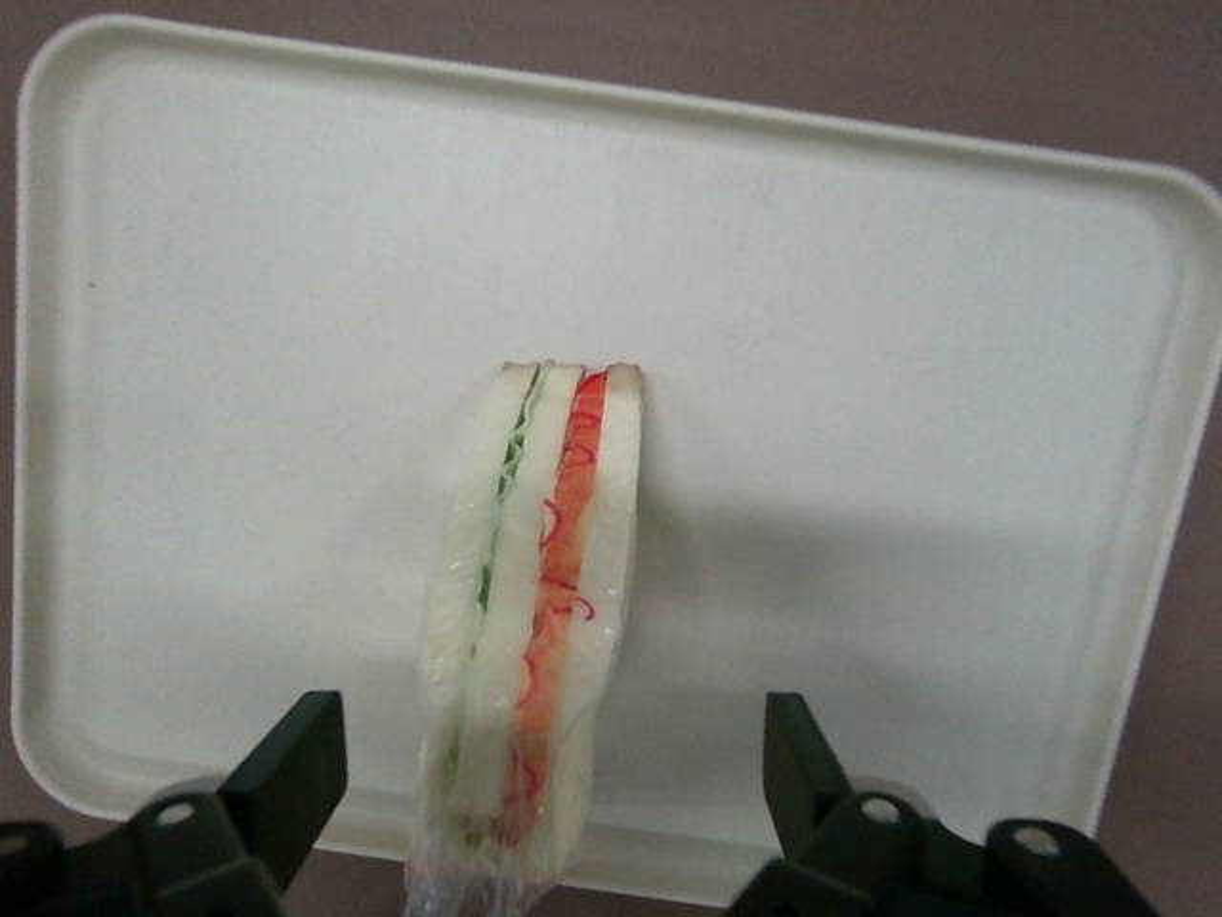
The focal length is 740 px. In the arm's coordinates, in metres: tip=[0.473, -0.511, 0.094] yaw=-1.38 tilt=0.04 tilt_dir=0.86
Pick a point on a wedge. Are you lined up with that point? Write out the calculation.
Wedge: pixel (526, 629)
Where the gripper would land: (568, 671)
Error right in the picture ≈ -0.010 m
Error up in the picture ≈ 0.010 m
Picture right, in the arm's axes = (cos(yaw), sin(yaw)) = (cos(-1.38), sin(-1.38)) = (0.190, -0.982)
Picture up, in the arm's axes = (-sin(yaw), cos(yaw)) = (0.982, 0.190)
Move = error right * picture right + error up * picture up = -0.010 * (0.190, -0.982) + 0.010 * (0.982, 0.190) = (0.008, 0.012) m
New position = tip + move = (0.473, -0.511) + (0.008, 0.012) = (0.481, -0.499) m
Length of the move = sqrt(0.008^2 + 0.012^2) = 0.014 m
Lined up (within 0.02 m)? 0.014 < 0.02, so yes
